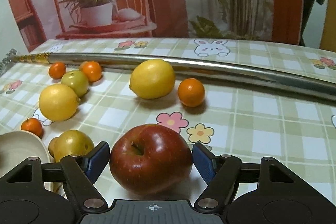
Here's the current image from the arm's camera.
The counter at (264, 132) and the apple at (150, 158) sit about 15.7 centimetres from each other.
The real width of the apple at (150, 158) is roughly 5.6 centimetres.
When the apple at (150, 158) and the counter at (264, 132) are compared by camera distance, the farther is the counter.
